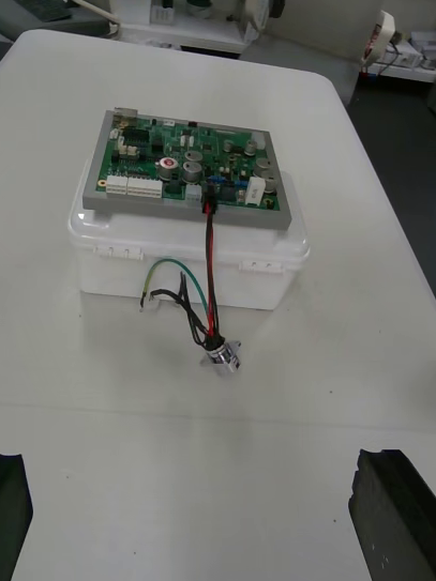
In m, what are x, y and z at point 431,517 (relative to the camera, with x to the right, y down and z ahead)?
(0.043, 0.046, 0.088)

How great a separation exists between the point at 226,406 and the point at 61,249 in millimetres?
279

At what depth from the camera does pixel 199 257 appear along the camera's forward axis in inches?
16.50

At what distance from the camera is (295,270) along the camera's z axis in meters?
0.44

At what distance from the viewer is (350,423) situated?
44.4 centimetres

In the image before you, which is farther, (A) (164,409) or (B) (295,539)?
(A) (164,409)

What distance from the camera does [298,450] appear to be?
415 mm

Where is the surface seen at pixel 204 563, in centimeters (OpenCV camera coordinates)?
(-1.1, 21.8, 34.0)

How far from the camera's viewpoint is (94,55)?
2.949 ft

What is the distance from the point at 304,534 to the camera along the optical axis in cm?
36.8

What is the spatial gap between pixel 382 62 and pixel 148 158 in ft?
9.23

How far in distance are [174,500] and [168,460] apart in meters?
0.03

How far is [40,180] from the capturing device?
59.6 centimetres

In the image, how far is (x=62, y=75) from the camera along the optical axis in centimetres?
81.1

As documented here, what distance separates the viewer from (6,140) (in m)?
0.64

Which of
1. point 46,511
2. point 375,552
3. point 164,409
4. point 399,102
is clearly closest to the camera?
point 375,552

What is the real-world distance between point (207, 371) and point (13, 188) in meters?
0.38

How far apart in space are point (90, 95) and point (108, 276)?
504 mm

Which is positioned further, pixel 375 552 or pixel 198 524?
pixel 198 524

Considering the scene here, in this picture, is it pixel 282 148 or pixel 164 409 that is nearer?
pixel 164 409

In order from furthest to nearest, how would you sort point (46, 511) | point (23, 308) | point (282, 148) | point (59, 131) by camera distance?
1. point (282, 148)
2. point (59, 131)
3. point (23, 308)
4. point (46, 511)

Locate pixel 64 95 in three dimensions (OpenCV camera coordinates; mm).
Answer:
(-288, -367, 764)

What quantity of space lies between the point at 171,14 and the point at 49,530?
2.77 metres
